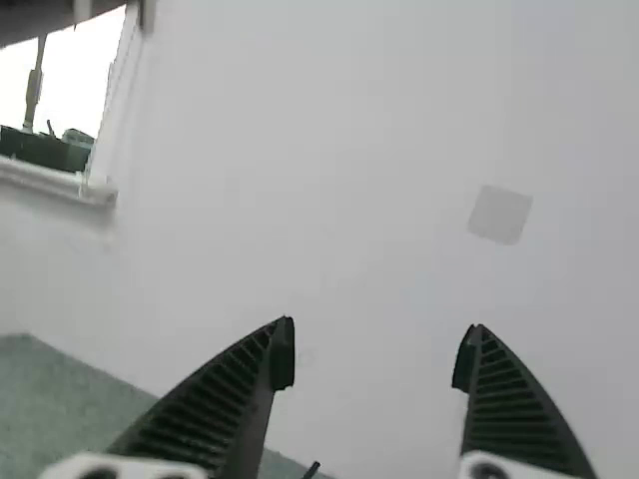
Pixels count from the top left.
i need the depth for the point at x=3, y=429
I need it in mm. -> 482 millimetres
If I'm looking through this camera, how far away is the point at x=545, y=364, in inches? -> 19 inches
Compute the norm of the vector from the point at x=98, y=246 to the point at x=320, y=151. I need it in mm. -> 385 millimetres
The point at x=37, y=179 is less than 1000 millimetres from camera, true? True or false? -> true
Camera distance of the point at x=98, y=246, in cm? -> 69 centimetres
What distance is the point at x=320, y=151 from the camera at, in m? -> 0.57 metres
